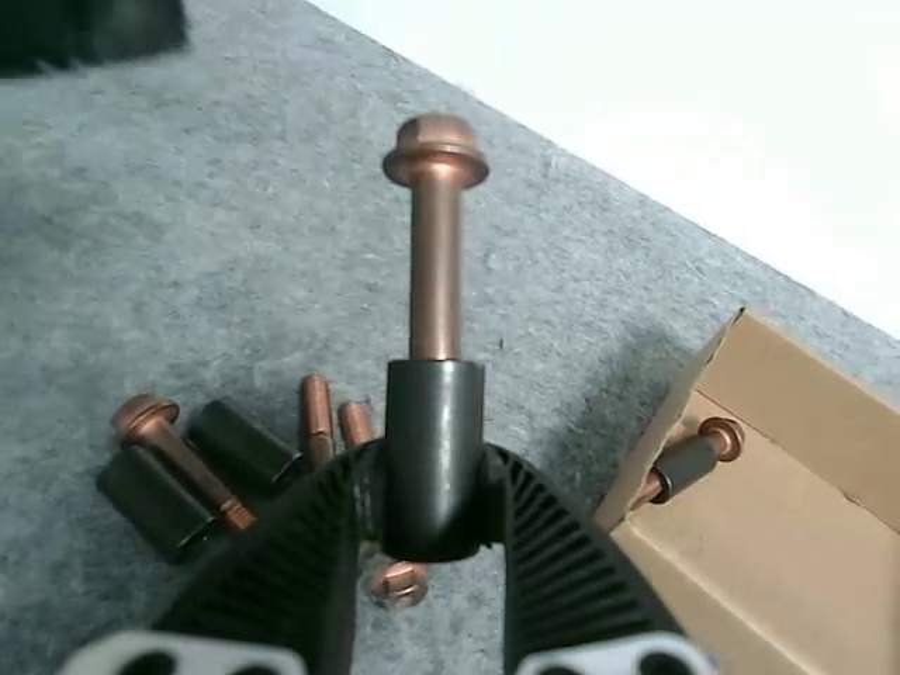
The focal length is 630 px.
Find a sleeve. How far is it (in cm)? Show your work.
Pixel: (435, 415)
Edge pixels: (431, 561), (435, 360)
Size in pixels = √((435 - 431)² + (561 - 360)²) = 201 px
Physical size ≈ 3.5 cm
Distance = focal length · physical size / size in pixels = 630 · 3.5 / 201 = 11.0 cm
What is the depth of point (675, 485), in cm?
24.9
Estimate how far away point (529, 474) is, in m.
0.114
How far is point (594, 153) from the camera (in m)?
0.450
